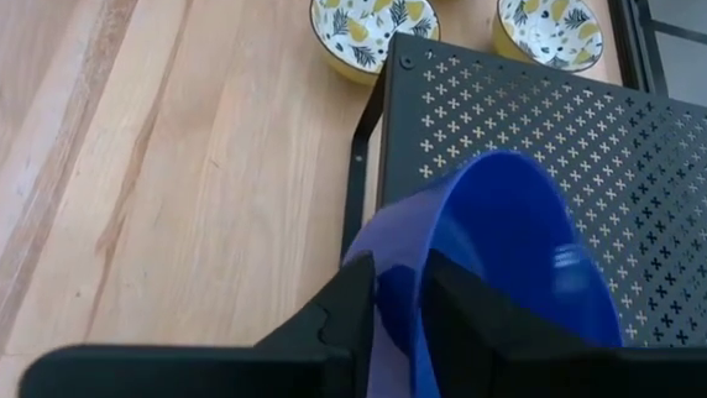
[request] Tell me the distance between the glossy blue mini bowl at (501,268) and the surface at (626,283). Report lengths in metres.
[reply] 0.12 m
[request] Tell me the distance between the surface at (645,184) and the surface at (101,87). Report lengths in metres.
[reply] 0.43 m
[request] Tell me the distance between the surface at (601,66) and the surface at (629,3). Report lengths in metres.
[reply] 0.11 m
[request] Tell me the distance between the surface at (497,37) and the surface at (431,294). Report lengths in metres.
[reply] 0.39 m
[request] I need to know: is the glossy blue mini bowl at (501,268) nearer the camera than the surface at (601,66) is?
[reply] yes
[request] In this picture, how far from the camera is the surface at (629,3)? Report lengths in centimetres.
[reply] 51 cm
